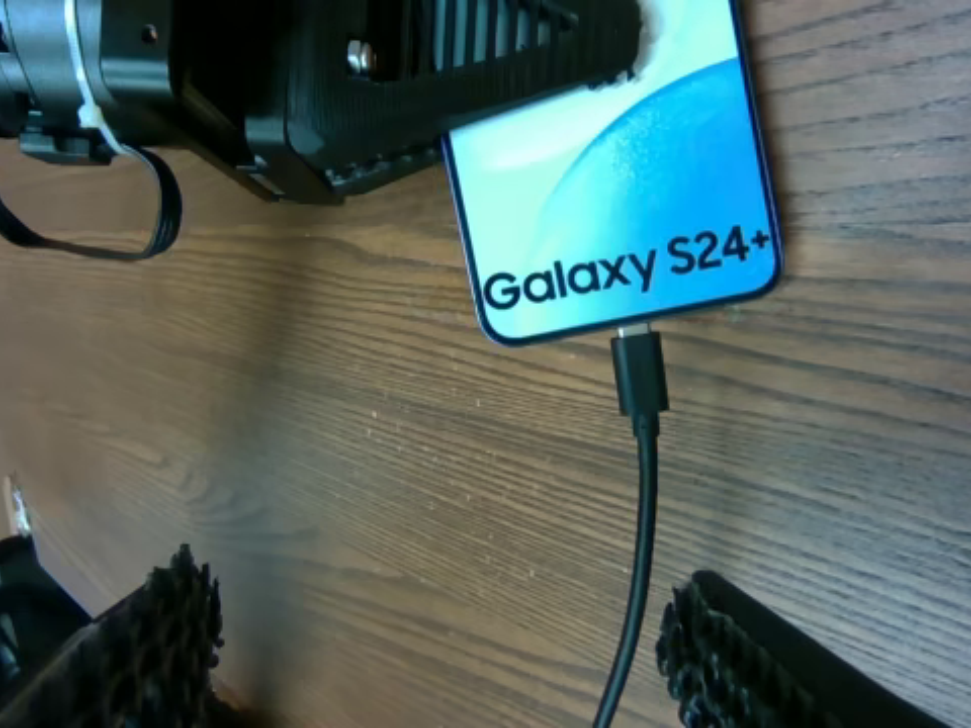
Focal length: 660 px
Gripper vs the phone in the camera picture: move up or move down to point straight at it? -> Move the hand up.
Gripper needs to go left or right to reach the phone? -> Pretty sure it's right.
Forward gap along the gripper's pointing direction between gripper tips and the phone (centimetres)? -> Looks like 8.9 centimeters.
